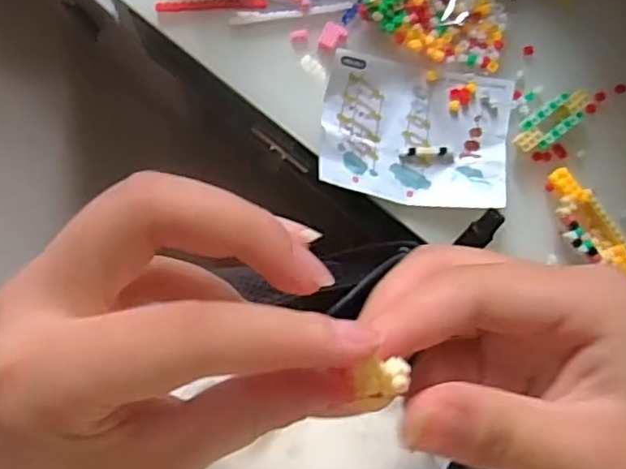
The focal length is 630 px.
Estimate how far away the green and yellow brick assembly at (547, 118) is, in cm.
54.5
